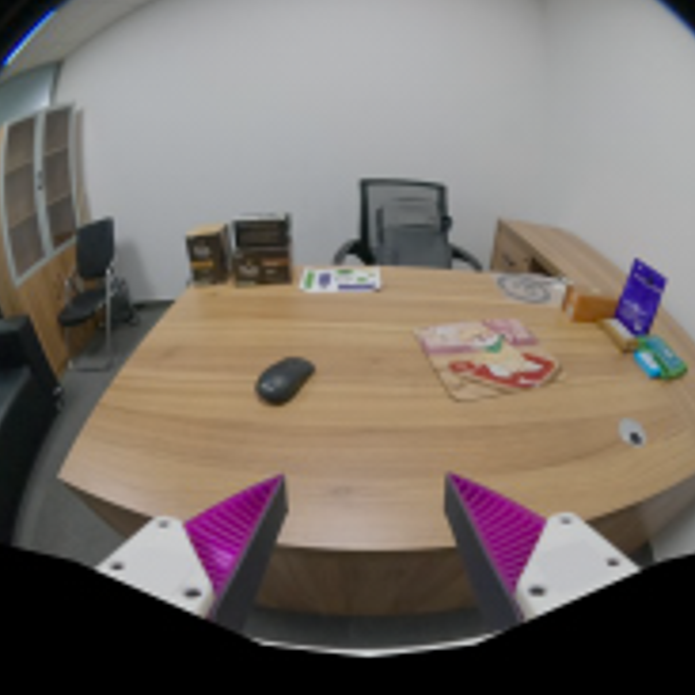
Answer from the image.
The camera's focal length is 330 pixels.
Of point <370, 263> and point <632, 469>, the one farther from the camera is point <370, 263>.
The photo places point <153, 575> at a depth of six centimetres.
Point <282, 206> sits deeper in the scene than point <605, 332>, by one hundred eighteen centimetres.
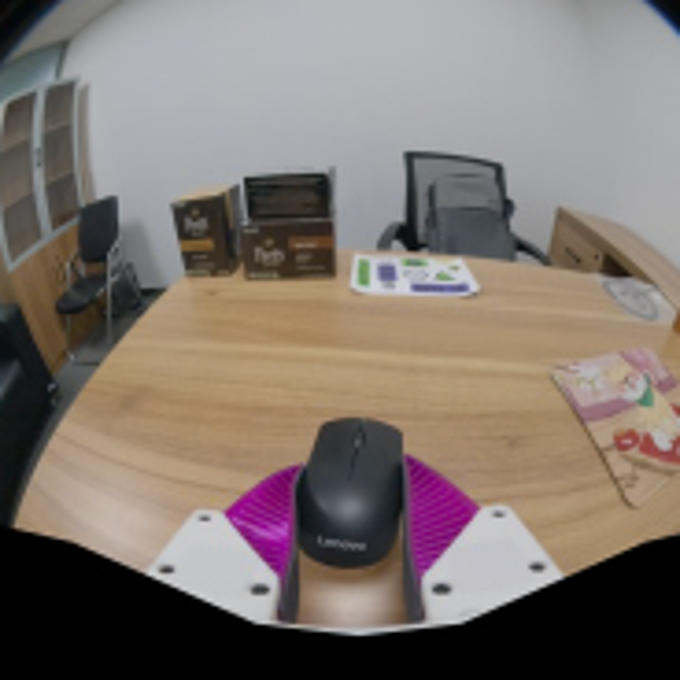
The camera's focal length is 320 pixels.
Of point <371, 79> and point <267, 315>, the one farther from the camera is point <371, 79>.
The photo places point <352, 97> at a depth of one hundred twenty-three centimetres.
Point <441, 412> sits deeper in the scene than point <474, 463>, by five centimetres.
